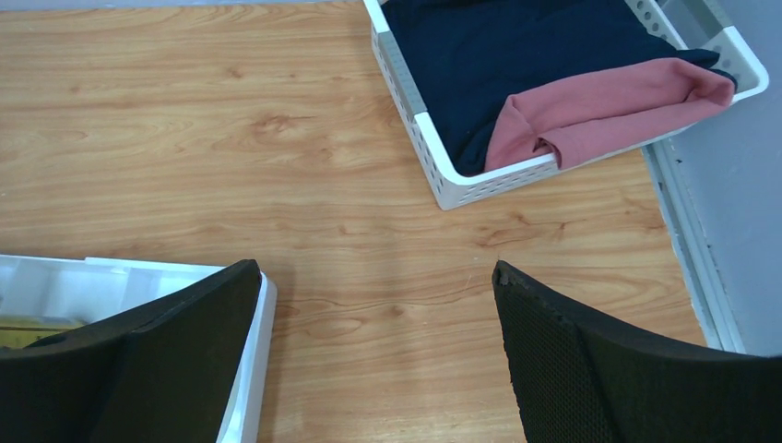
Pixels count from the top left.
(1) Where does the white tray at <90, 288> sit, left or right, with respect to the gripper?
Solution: left
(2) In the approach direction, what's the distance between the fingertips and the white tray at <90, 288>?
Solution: about 8.0 cm
